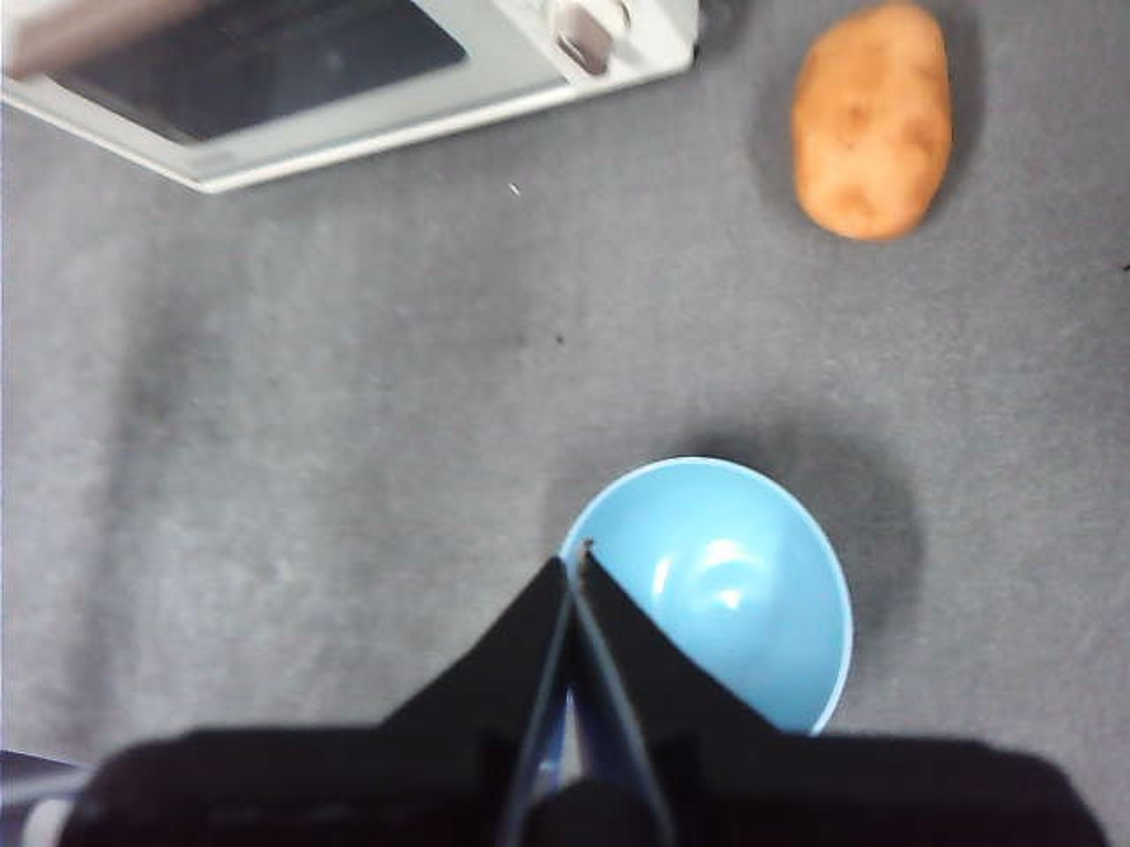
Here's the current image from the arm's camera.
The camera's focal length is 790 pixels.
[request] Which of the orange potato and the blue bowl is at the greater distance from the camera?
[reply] blue bowl
